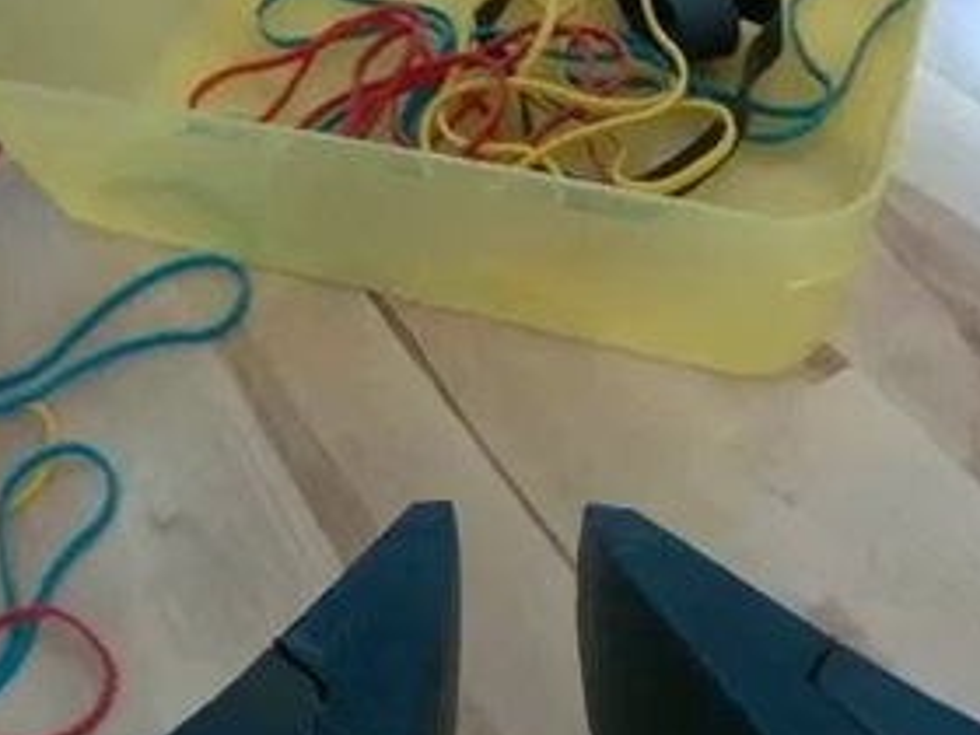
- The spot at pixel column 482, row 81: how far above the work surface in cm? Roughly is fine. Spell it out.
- two centimetres
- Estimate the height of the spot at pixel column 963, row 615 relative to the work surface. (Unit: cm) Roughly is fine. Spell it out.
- zero centimetres
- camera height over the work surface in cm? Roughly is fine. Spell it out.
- twenty-four centimetres
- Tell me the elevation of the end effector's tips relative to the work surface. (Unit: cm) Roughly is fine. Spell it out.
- fourteen centimetres
